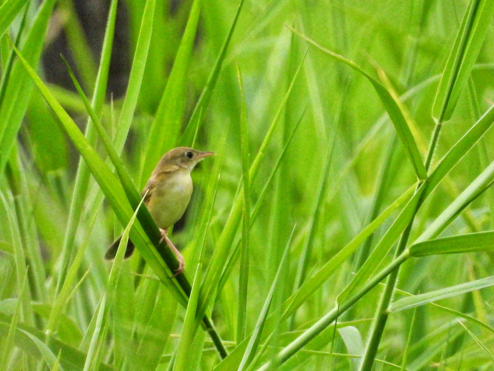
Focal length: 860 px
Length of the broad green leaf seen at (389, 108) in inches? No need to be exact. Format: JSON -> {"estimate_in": 5}
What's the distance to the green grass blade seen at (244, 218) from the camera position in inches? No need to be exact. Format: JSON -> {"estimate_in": 22}
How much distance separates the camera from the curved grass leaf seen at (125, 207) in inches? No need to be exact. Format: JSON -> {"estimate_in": 23}
